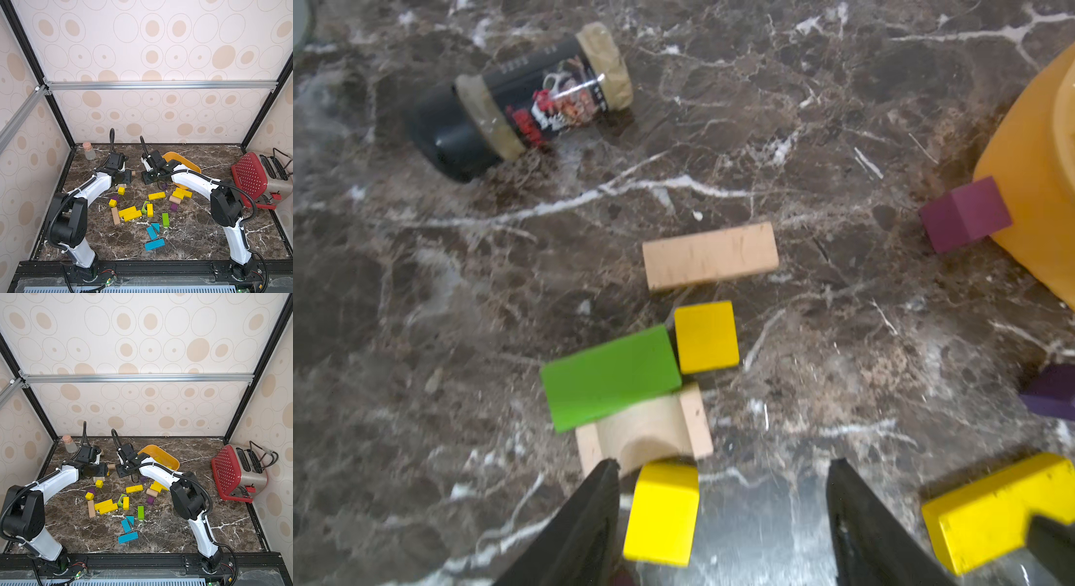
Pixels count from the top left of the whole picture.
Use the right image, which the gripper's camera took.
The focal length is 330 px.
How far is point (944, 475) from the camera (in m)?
0.196
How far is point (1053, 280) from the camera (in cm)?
20.5
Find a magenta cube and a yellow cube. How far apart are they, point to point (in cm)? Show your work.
Magenta cube: at (967, 213), depth ~ 18.8 cm
Yellow cube: at (664, 515), depth ~ 15.0 cm
Difference in the image plane ~ 21.6 cm
Depth difference = 18.8 - 15.0 = 3.8 cm
Straight-line distance = sqrt(difference in the image plane**2 + depth difference**2) = sqrt(21.6**2 + 3.8**2) = 21.9 cm
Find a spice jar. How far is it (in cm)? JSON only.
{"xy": [520, 106], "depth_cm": 16.3}
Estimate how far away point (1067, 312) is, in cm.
22.0
